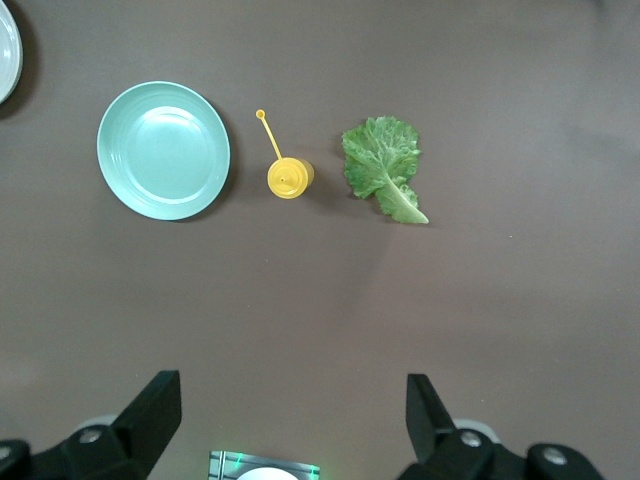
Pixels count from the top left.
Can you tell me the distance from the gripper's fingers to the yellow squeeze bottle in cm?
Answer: 31 centimetres.
